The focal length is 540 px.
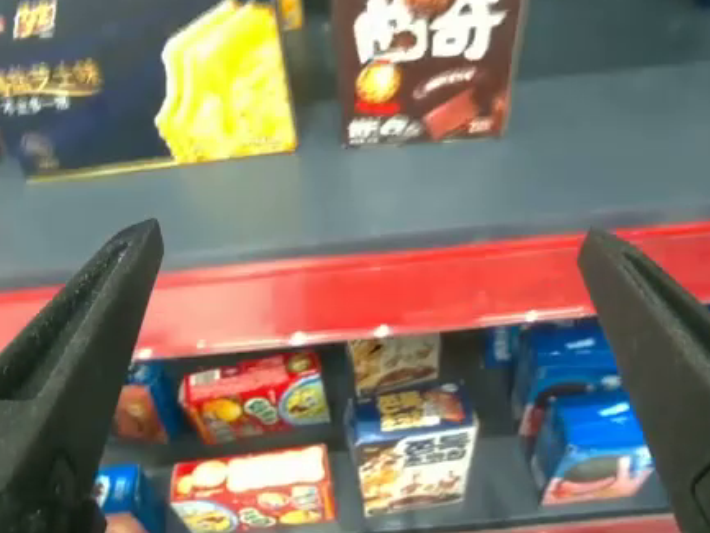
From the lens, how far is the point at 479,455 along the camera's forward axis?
0.618m

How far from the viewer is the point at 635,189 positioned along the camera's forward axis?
27.2cm

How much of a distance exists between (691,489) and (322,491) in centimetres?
48.9

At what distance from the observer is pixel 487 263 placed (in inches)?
10.00

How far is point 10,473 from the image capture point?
2.47 inches

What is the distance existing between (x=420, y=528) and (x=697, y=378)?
1.796ft

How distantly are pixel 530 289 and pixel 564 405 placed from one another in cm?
29.7

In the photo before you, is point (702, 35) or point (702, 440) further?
point (702, 35)

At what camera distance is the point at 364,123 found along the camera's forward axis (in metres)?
0.300

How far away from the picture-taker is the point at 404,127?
11.91 inches

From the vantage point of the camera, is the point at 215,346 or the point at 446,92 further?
the point at 446,92

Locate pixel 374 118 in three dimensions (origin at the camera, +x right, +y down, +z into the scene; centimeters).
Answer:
(1.1, -8.1, 29.8)

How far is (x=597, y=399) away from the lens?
0.513m

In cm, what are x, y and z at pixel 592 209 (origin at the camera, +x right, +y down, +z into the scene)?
(11.4, -2.7, 26.4)

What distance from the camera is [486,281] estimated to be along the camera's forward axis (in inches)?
10.12

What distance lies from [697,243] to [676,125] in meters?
0.088

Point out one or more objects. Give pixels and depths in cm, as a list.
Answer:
- brown cookie box (435, 46): 27.1 cm
- dark blue box (115, 71): 26.7 cm

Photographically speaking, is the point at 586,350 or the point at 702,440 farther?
the point at 586,350
